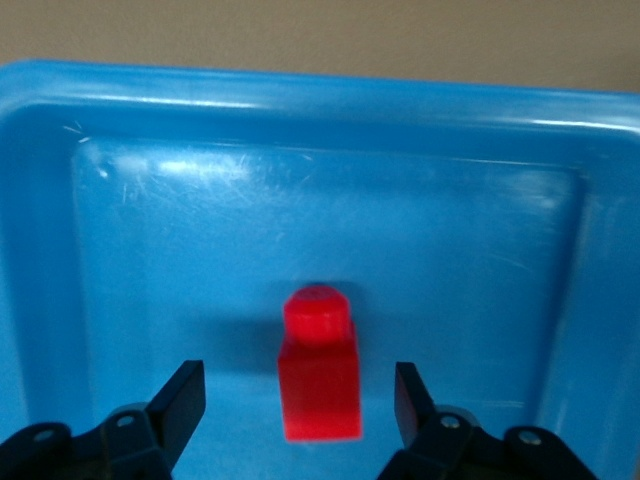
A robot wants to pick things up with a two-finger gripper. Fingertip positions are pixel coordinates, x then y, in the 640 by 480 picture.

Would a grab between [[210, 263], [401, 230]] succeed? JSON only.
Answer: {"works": false, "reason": "misses"}

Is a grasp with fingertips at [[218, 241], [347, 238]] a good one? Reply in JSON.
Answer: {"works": false, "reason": "misses"}

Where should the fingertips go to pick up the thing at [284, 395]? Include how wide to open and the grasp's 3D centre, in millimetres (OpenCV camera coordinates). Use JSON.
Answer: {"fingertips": [[260, 350], [381, 348]], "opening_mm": 53, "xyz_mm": [-1, 46, 170]}

